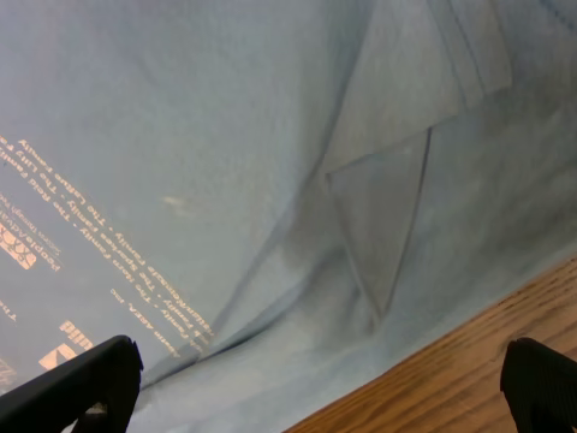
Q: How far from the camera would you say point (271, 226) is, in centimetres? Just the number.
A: 17.8
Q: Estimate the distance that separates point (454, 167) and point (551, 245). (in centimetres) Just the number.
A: 4.4
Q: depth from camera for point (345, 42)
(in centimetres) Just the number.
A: 13.6
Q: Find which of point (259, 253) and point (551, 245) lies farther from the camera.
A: point (259, 253)
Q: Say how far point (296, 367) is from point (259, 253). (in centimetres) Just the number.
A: 6.7
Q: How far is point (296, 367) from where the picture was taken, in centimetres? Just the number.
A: 20.6
